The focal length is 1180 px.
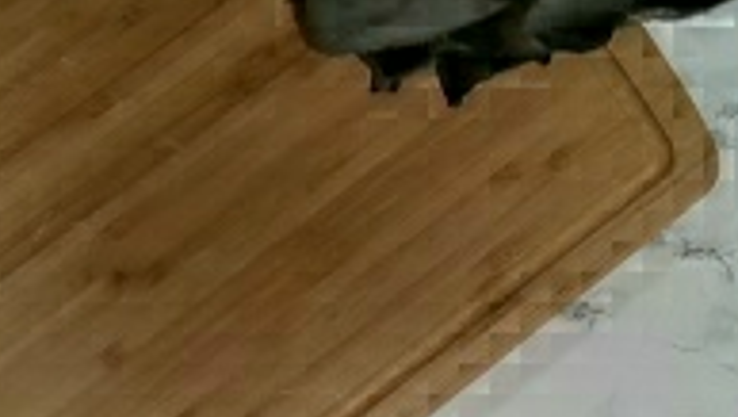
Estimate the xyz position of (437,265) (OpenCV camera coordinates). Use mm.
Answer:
(25, 21, 437)

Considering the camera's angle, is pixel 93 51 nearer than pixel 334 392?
No

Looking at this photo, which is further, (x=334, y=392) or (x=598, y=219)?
(x=598, y=219)

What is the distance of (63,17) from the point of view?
0.452m

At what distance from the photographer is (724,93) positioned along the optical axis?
1.589ft

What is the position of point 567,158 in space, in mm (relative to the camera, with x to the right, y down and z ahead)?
(73, -18, 454)

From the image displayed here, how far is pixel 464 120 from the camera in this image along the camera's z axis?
45.4 cm

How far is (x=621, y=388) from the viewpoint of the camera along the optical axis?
1.451ft

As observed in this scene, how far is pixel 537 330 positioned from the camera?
1.445 feet

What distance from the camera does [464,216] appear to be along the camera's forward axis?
0.444 meters

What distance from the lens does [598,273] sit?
17.48 inches

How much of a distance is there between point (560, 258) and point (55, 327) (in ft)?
0.611

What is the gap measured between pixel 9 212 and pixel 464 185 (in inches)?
6.68

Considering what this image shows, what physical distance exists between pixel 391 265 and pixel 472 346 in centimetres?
4.1

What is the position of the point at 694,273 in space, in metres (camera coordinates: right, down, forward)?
(0.120, 0.025, 0.459)

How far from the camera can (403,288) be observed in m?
0.434

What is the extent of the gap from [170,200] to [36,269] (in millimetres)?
56

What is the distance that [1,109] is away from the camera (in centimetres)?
43.9

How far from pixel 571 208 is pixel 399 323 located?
7.7cm

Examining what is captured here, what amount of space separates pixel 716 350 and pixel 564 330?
56 millimetres
